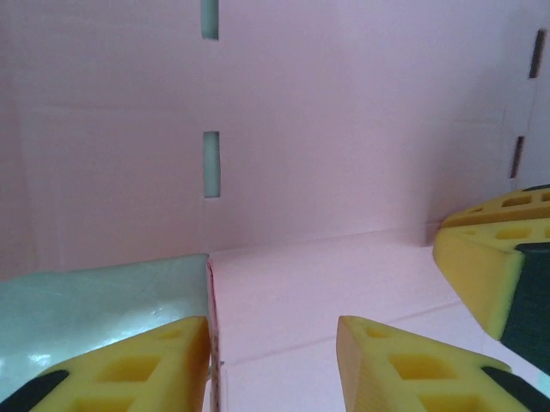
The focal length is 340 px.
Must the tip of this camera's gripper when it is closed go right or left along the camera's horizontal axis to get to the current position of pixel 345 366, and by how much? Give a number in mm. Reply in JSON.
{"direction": "right", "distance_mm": 18}

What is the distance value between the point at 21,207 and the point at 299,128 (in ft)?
0.273

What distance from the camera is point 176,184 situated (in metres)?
0.101

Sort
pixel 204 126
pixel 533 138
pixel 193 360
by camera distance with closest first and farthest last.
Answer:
pixel 193 360, pixel 204 126, pixel 533 138

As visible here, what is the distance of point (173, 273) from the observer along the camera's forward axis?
0.345ft

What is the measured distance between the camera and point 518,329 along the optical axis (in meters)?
0.106

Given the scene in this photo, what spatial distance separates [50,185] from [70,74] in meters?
0.029

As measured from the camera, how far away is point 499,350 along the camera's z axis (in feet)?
0.615

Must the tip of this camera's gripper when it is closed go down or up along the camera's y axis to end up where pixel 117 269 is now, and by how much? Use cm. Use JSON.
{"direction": "up", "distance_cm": 1.7}

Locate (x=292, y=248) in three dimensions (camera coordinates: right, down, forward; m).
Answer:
(0.008, 0.015, 0.121)

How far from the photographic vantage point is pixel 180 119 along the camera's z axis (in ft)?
0.320

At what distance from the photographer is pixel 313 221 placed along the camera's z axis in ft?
0.401

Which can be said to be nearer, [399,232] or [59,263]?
[59,263]

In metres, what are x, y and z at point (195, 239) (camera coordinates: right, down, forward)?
(-0.023, 0.010, 0.106)

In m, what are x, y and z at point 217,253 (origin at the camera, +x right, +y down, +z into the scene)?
(-0.017, 0.015, 0.110)

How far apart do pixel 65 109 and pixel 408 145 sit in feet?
0.386

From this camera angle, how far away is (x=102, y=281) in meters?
0.097

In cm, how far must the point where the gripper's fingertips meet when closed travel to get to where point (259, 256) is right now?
3.0

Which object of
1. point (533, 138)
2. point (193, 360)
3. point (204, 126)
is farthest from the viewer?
point (533, 138)

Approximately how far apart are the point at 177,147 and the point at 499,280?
108 millimetres

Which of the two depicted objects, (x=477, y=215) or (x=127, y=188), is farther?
(x=477, y=215)

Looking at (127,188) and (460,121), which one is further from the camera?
(460,121)

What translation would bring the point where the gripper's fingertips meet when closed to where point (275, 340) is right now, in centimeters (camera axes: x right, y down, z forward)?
(0.1, 1.5, 3.3)

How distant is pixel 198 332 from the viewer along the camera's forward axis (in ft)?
0.266

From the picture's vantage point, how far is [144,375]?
0.071 m

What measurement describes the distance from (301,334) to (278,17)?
0.364ft

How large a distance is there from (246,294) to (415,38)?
113mm
